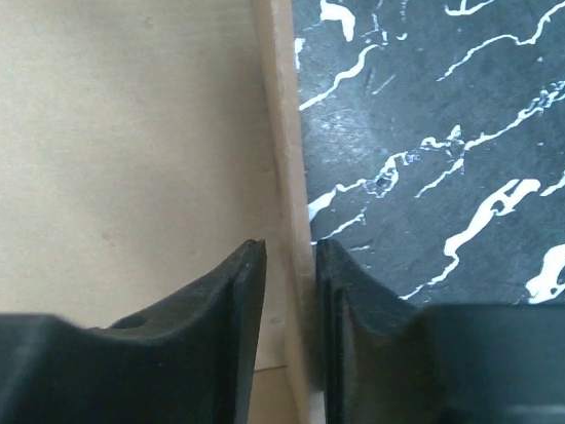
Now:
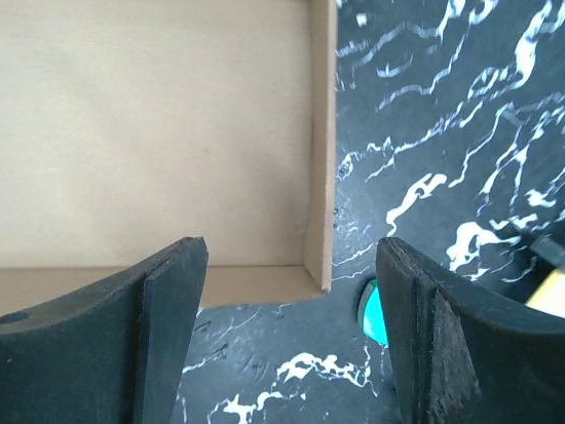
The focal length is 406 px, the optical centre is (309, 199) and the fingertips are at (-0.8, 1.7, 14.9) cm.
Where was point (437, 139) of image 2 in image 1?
[533, 123]
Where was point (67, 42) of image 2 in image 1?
out of view
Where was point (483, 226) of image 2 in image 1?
out of view
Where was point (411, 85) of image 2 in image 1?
[501, 34]
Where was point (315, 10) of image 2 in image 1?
out of view
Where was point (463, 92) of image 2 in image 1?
out of view
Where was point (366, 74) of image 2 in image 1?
[425, 13]
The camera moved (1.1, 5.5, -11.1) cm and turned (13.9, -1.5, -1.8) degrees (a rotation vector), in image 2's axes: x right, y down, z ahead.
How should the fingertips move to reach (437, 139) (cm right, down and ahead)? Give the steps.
Same point in image 1: (533, 123)
Lens distortion: small
Without the rotation = (533, 123) rotated by (-13.9, 1.5, 1.8) degrees = (545, 229)
Parallax in x = 545 - 437 = 108 px
Pixels from centre = 545 - 309 = 236 px
Depth = (focal length * move right - pixels from centre * move ahead) / parallax = (406 * 1.1 - 236 * (-11.1)) / 108 = (446.6 - (-2619.6)) / 108 = 3066.2 / 108 = 28.4 cm
Right of the camera = (x - centre x) * depth / focal length = (437 - 309) * 28.4 / 406 = 9.0 cm
Down from the camera = (y - centre y) * depth / focal length = (139 - 199) * 28.4 / 406 = -4.2 cm
Offset = (right, down, depth) - fingertips = (9.0, -4.2, 28.4) - (-0.8, 1.7, 14.9) = (9.8, -5.9, 13.5) cm
If I closed now, would that point be between the fingertips? no
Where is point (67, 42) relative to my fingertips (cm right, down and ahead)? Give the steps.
Same point in image 1: out of view, so can't triangulate
Depth by eye ~ 24.8 cm
Right of the camera ~ -15.1 cm
Down from the camera ~ -9.8 cm
Offset = (right, down, depth) - fingertips = (-15.1, -9.8, 24.8) - (-0.8, 1.7, 14.9) = (-14.3, -11.5, 9.9) cm
If I closed now, would that point be between the fingertips? no
